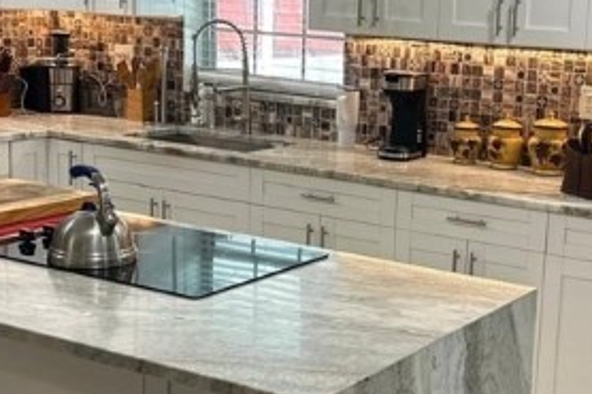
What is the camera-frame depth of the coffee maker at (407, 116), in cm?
460.2
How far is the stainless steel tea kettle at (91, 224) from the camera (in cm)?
258.6
